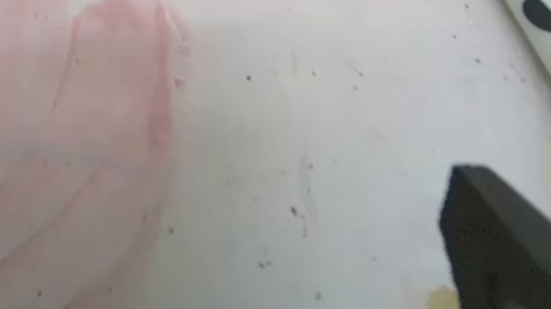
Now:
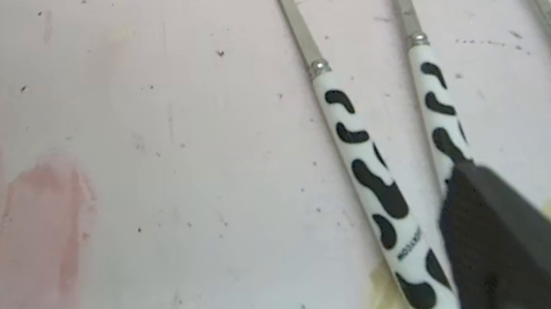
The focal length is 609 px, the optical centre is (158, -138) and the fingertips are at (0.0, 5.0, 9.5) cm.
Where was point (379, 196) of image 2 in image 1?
out of view
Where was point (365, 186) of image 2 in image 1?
[545, 29]
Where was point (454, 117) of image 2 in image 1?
out of view
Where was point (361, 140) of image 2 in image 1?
out of view
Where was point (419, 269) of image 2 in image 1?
out of view
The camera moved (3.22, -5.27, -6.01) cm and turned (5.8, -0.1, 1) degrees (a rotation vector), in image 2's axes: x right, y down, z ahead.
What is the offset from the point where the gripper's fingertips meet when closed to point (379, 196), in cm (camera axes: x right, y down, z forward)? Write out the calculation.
Match in image 1: out of view, so can't triangulate
Depth by eye ≈ 21.8 cm
Right of the camera ≈ 7.9 cm
Down from the camera ≈ 11.3 cm
Offset = (right, down, depth) - fingertips = (7.9, 11.3, 21.8) - (0.0, 5.0, 9.5) = (7.9, 6.3, 12.3) cm
Between the fingers? no
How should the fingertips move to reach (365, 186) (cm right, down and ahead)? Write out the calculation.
Match in image 1: (545, 29)
Lens distortion: small
With the camera's turn undone = (545, 29) rotated by (-5.8, 0.1, -1) degrees = (563, 91)
Shift in x = 563 - 365 = 198 px
Pixels from centre = 563 - 158 = 405 px
Depth = (focal length * move right - pixels from centre * move ahead) / shift = (609 * 3.22 - 405 * (-6.01)) / 198 = (1960.98 - (-2434.05)) / 198 = 4395.03 / 198 = 22.2 cm
Right of the camera ≈ 7.6 cm
Down from the camera ≈ 11.1 cm
Offset = (right, down, depth) - fingertips = (7.6, 11.1, 22.2) - (0.0, 5.0, 9.5) = (7.6, 6.1, 12.7) cm
Between the fingers? no
